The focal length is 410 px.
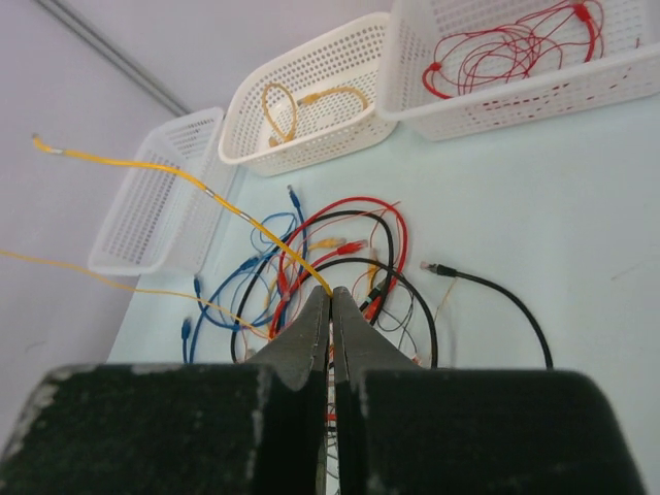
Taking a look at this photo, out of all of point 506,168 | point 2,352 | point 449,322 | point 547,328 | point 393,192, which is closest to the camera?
point 547,328

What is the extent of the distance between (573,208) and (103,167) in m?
0.874

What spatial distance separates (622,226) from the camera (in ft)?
1.342

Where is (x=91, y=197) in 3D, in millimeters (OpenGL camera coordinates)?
(-506, 109, -831)

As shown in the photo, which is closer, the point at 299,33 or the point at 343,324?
the point at 343,324

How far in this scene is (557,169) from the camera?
470mm

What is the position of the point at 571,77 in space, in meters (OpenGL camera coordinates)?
(0.239, 0.173, -0.401)

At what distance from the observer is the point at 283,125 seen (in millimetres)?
807

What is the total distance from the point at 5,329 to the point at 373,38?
0.824m

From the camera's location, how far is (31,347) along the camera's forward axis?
0.737m

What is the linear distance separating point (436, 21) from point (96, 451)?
0.721 meters

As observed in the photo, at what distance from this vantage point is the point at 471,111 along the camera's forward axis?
0.491 metres

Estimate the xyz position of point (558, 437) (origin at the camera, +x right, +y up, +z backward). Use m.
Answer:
(0.017, -0.014, -0.030)

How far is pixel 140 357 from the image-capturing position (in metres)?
0.745

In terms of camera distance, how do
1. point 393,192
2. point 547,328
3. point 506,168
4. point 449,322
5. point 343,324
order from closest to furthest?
1. point 343,324
2. point 547,328
3. point 449,322
4. point 506,168
5. point 393,192

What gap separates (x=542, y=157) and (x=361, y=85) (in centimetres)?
36.5

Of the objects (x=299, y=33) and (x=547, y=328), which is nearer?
(x=547, y=328)

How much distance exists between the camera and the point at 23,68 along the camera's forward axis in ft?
2.428

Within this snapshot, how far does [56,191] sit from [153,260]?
22.2cm

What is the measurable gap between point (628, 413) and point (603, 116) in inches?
12.90

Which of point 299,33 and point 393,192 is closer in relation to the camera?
point 393,192

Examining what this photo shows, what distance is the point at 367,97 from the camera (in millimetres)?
702

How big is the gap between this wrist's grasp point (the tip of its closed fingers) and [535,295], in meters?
0.353

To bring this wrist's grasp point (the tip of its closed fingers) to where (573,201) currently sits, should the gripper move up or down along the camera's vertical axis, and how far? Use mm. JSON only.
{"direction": "up", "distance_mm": 71}

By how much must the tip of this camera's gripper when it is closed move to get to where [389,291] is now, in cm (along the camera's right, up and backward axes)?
(7.1, -3.6, -36.6)

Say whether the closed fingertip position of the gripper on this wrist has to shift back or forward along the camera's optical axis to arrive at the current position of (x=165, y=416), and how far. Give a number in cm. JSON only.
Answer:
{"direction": "back", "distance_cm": 11.8}

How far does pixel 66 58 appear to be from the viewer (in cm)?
80.0
